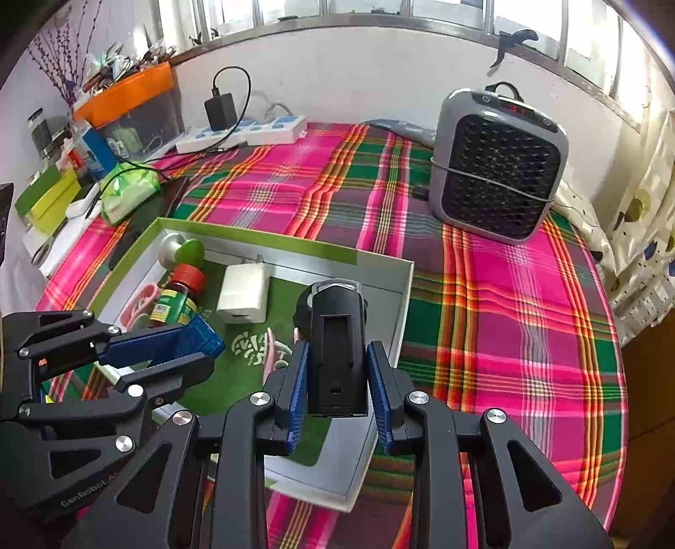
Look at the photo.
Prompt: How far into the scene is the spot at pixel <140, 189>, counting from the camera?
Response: 0.262 m

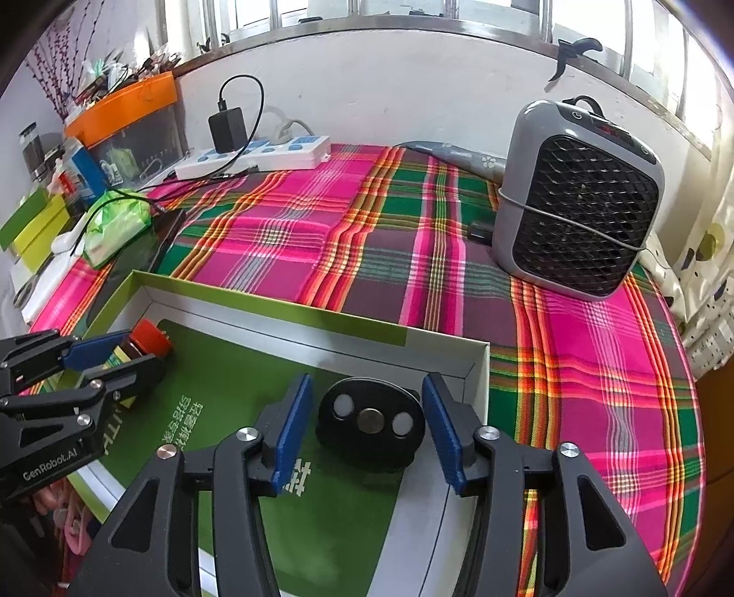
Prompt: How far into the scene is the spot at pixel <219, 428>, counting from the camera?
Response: 0.125 m

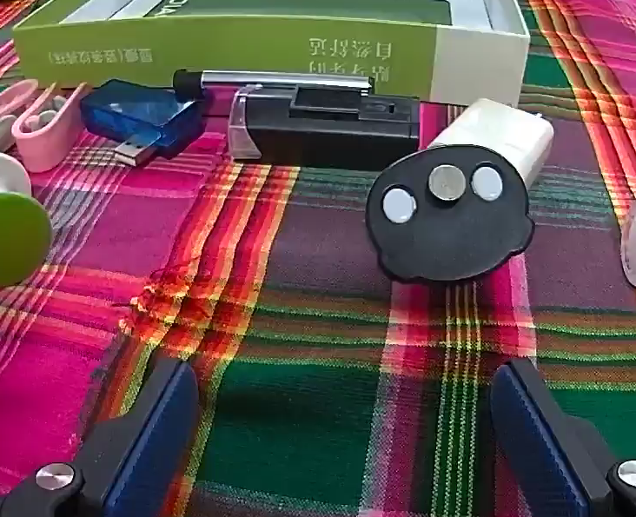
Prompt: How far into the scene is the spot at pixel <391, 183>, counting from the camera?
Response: 0.152 m

